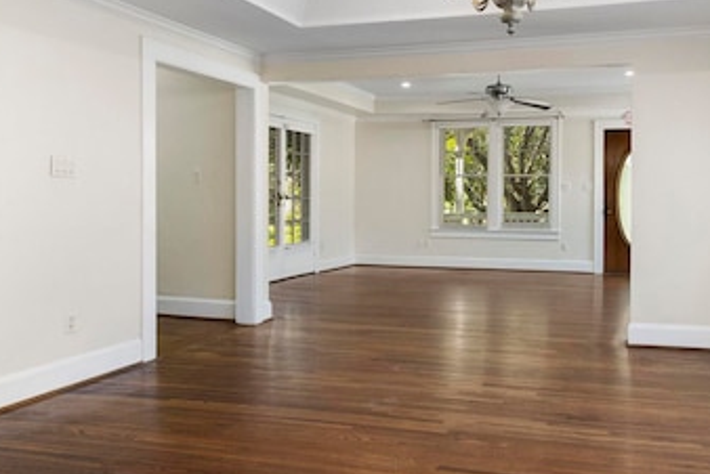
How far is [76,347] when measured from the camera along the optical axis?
435cm

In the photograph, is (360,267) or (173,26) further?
(360,267)

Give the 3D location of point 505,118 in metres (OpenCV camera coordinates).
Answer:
(2.29, -1.80, 9.21)

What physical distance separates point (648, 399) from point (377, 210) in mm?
7089

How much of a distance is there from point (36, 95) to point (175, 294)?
2820 millimetres

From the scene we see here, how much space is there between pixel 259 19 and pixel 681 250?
11.7 ft

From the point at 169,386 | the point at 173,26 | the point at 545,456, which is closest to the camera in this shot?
the point at 545,456

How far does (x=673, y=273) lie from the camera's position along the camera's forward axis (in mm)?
4479

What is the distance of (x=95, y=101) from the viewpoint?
4402 mm

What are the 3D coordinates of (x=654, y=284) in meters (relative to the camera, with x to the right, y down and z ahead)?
(2.33, 0.37, 4.54)

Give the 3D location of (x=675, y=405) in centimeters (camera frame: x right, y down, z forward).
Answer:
(179, 95, 324)

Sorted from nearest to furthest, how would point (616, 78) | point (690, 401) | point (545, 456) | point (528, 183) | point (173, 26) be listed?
1. point (545, 456)
2. point (690, 401)
3. point (173, 26)
4. point (616, 78)
5. point (528, 183)

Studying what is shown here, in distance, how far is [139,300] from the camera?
15.7 ft

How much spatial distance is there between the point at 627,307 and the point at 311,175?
475cm

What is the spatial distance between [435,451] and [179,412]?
1.52m

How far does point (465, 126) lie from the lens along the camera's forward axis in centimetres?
953

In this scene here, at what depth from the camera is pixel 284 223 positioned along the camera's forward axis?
850 cm

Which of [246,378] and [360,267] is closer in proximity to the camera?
[246,378]

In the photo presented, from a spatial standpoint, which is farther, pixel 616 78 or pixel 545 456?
pixel 616 78

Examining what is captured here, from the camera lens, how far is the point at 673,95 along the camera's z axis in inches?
173

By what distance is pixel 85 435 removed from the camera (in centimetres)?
338

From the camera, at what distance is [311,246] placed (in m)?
9.20

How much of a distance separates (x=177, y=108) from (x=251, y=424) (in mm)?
3922
